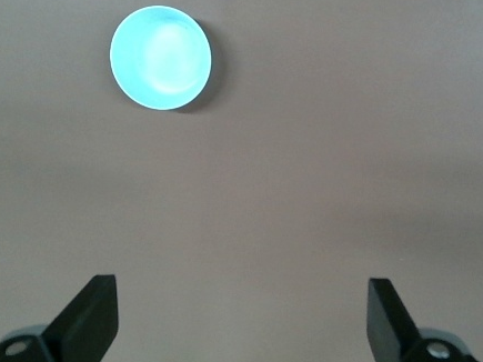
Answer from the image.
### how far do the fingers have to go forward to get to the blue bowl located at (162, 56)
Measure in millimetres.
387 millimetres

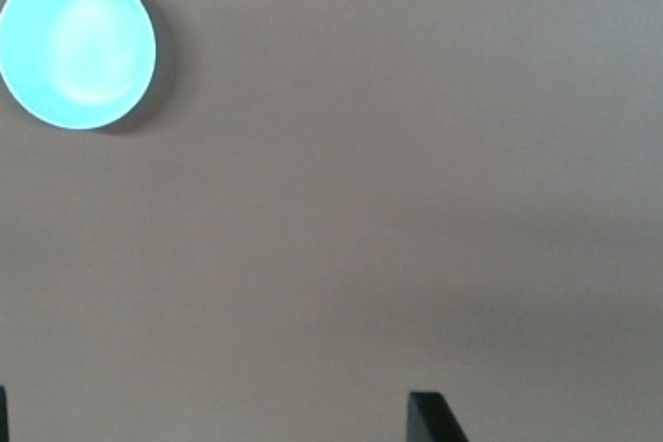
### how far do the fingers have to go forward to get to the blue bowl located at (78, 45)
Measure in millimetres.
389 millimetres

